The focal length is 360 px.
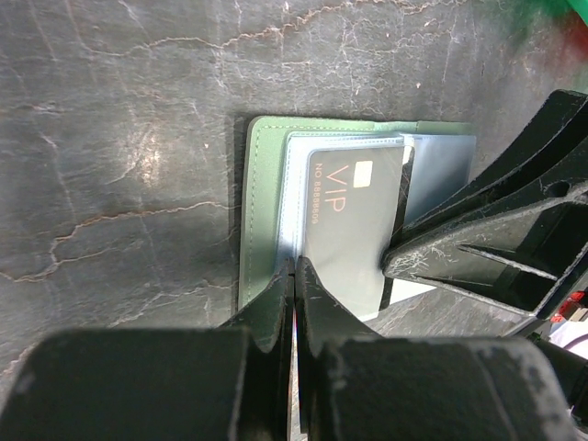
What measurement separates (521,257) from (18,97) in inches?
7.90

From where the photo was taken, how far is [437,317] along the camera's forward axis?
273mm

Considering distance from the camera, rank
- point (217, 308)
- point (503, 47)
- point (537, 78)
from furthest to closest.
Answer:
1. point (537, 78)
2. point (503, 47)
3. point (217, 308)

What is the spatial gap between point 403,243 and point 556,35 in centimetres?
22.6

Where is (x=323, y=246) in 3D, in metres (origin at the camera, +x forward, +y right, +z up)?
(0.157, 0.011, -0.011)

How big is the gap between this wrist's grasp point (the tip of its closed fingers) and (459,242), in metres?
0.079

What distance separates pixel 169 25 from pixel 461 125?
0.176 m

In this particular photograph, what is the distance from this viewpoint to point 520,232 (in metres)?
0.167

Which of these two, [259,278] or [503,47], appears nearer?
[259,278]

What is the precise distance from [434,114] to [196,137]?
5.37 inches

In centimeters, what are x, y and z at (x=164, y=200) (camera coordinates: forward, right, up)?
(11.4, -4.3, 0.7)

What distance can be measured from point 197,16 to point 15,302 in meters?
0.095

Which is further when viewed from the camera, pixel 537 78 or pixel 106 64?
pixel 537 78

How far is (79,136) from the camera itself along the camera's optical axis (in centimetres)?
9.5

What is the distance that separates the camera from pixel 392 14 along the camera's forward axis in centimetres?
15.4

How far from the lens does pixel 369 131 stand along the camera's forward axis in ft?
0.522

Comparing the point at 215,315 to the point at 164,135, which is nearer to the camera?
the point at 164,135

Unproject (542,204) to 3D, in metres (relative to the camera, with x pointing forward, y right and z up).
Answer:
(0.150, 0.102, 0.007)

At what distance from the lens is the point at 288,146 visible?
0.132 m

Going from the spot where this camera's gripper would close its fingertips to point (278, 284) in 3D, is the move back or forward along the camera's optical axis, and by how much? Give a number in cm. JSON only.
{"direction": "back", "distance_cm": 3.7}

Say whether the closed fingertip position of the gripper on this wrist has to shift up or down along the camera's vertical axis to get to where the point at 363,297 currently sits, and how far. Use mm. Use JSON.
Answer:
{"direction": "down", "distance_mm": 19}

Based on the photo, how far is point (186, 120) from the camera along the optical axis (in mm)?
112

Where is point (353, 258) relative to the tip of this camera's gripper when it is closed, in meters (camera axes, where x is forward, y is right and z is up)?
(0.019, 0.027, 0.002)

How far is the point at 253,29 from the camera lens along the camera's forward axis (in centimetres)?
11.7

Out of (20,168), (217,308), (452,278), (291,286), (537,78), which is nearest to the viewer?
(20,168)

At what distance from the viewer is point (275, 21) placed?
0.396 ft

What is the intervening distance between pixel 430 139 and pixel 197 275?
0.129 metres
